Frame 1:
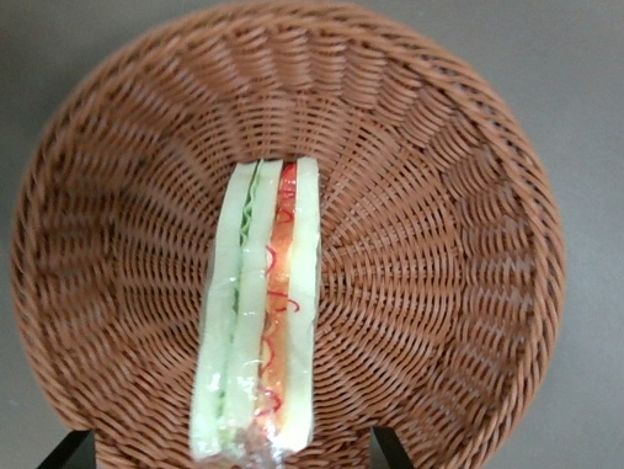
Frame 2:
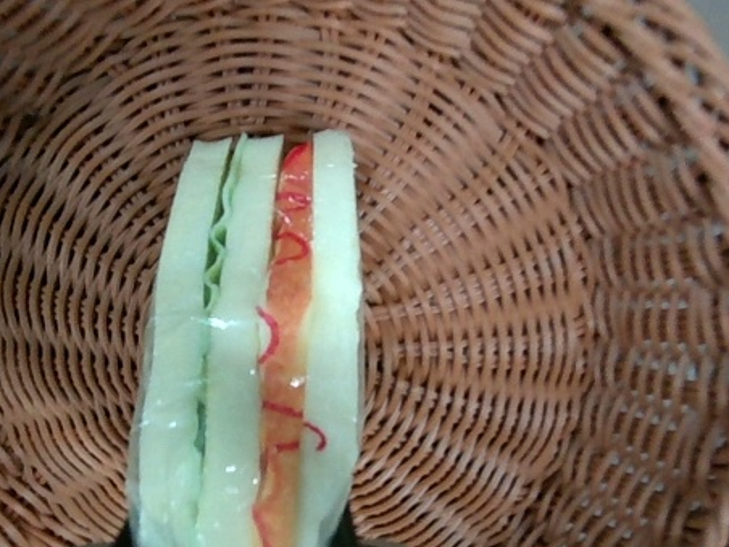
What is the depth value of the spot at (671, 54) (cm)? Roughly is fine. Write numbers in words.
Fifteen centimetres
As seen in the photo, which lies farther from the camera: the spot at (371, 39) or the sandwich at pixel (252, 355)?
The spot at (371, 39)
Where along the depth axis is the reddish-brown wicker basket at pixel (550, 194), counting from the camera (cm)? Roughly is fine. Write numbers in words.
Twenty centimetres
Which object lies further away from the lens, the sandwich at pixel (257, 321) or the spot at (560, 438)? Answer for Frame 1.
The spot at (560, 438)
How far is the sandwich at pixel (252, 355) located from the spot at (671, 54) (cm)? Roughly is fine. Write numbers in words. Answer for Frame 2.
Twelve centimetres
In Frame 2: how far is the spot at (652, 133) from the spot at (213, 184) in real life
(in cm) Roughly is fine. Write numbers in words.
Twelve centimetres
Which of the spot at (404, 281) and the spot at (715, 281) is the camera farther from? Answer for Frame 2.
The spot at (404, 281)
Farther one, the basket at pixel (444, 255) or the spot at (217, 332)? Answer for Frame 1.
The basket at pixel (444, 255)
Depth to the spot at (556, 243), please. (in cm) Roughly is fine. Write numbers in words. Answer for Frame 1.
Twenty-four centimetres
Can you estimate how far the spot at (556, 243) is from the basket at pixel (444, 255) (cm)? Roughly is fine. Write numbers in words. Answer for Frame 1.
Six centimetres
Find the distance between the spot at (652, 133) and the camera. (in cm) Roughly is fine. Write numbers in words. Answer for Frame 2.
Seventeen centimetres
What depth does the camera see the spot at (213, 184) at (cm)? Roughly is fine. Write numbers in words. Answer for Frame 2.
Seventeen centimetres
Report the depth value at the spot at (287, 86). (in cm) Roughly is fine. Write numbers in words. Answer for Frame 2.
Nineteen centimetres
